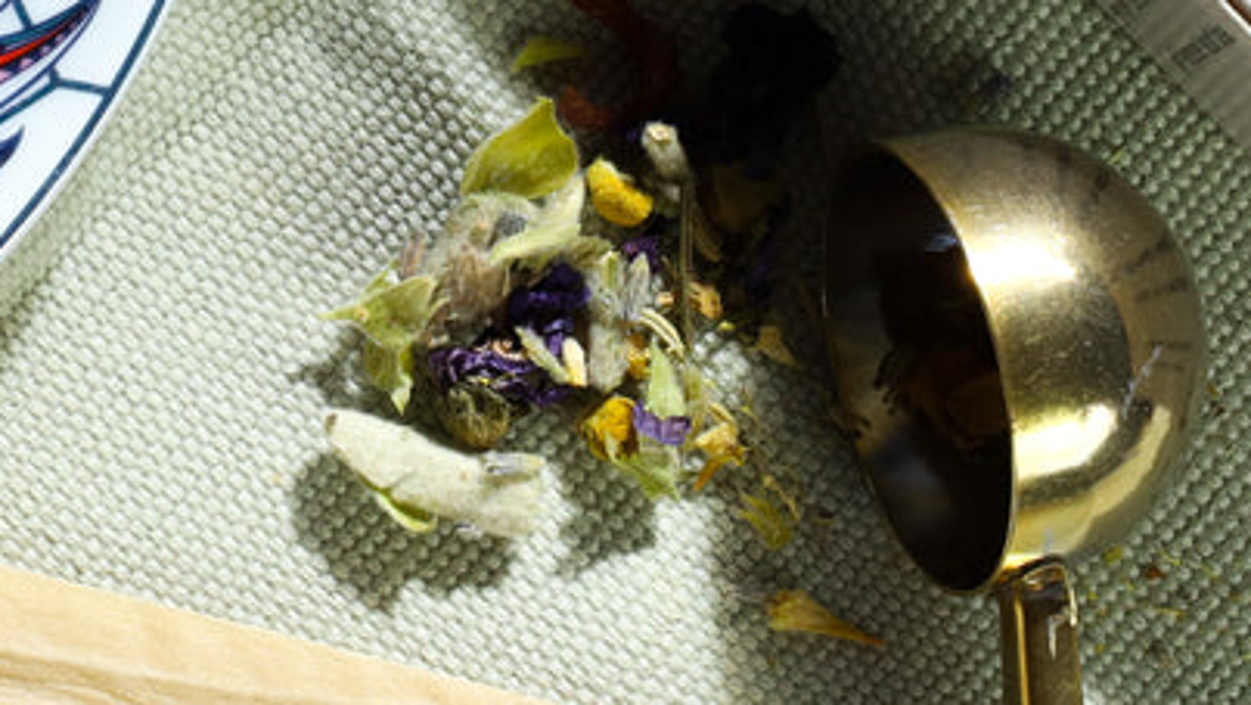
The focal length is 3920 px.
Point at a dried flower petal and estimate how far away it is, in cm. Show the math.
Position in the image: (436, 476)
Endpoints: (324, 436), (541, 513)
Size in pixels = √((541 - 324)² + (513 - 436)²) = 230 px
Physical size ≈ 1.8 cm
Depth = focal length · physical size / size in pixels = 3920 · 1.8 / 230 = 30.7 cm
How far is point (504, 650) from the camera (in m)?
0.307
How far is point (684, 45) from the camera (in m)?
0.311
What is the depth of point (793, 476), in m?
0.310
